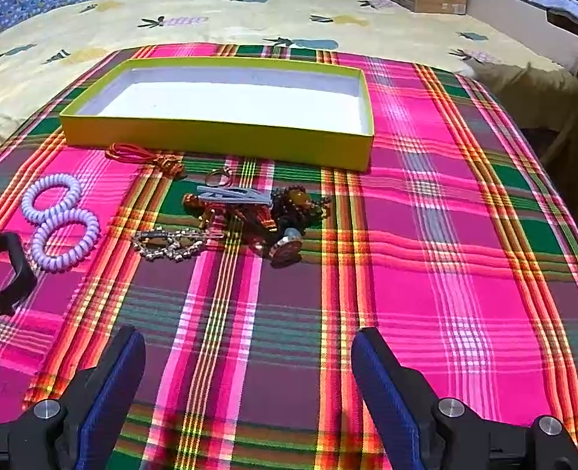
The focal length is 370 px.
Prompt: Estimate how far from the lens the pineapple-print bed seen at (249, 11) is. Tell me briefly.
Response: 976mm, roughly.

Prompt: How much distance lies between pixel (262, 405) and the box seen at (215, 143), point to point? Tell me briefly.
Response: About 205mm apart.

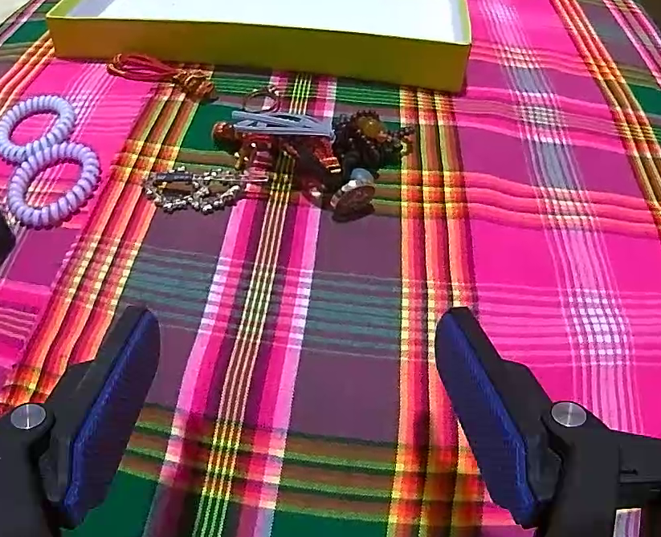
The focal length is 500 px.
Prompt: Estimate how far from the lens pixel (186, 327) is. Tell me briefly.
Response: 185mm, roughly.

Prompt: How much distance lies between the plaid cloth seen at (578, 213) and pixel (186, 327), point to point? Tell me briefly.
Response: About 190mm apart.

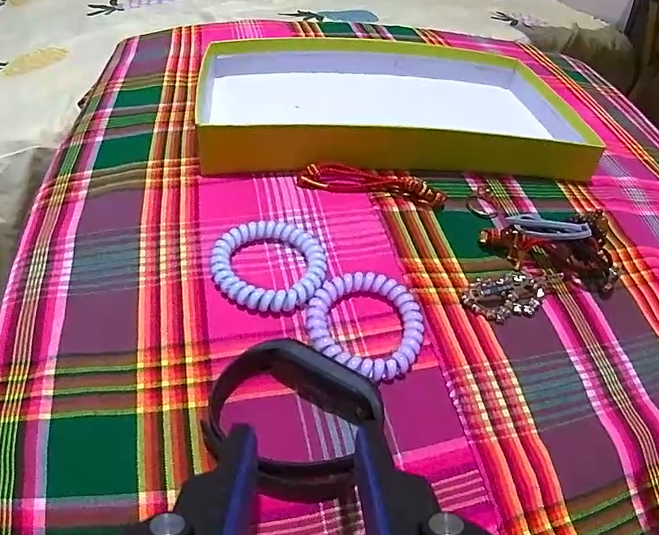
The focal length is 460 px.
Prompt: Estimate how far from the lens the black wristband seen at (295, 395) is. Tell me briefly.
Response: 173mm, roughly.

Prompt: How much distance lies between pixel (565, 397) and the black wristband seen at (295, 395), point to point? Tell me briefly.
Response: About 121mm apart.

